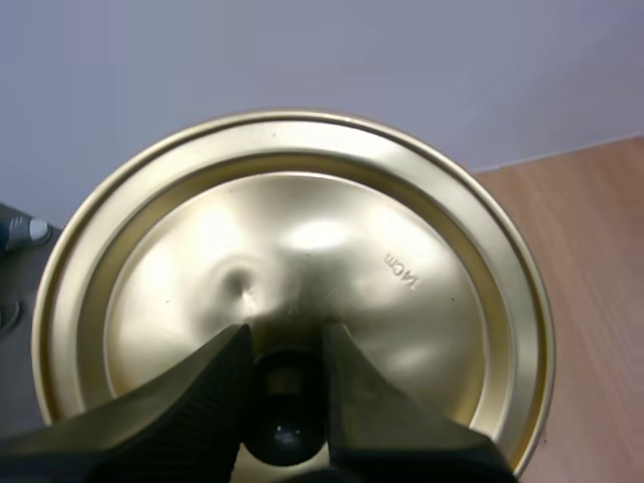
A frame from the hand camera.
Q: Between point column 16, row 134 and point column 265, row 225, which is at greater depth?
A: Point column 16, row 134.
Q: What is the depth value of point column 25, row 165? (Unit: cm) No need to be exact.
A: About 35 cm from the camera.
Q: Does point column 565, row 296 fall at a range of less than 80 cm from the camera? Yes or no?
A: yes
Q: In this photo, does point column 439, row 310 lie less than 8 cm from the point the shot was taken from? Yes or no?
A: no
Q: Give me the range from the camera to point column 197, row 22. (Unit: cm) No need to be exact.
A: Somewhere near 25 cm.
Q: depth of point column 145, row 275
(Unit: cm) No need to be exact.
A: 14 cm, roughly.
